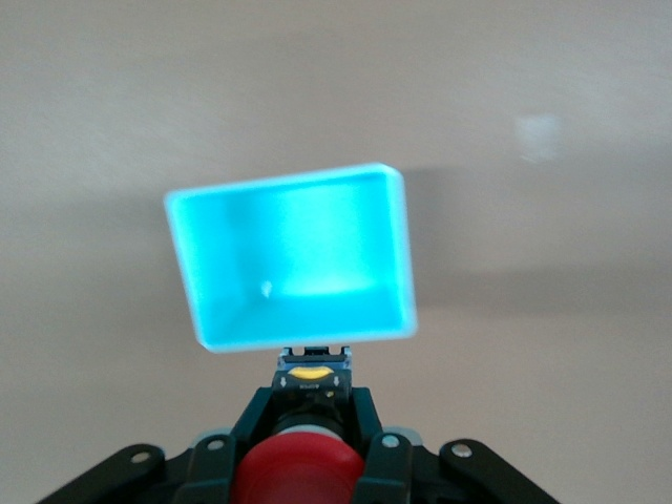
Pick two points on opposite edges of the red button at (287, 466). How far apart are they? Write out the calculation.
Actual size ≈ 3.4 cm
Endpoints: (237, 466), (363, 466)
Apparent size = 363 − 237 = 126 px
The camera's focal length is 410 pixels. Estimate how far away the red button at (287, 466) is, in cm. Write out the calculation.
Distance from the camera = focal length × actual size ÷ apparent size = 410 × 3.4 ÷ 126 = 11.1 cm
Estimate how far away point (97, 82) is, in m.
0.306
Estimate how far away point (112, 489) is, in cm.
9.7
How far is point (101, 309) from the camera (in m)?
0.354
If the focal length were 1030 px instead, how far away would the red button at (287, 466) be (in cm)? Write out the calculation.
Distance from the camera = focal length × actual size ÷ apparent size = 1030 × 3.4 ÷ 126 = 27.8 cm
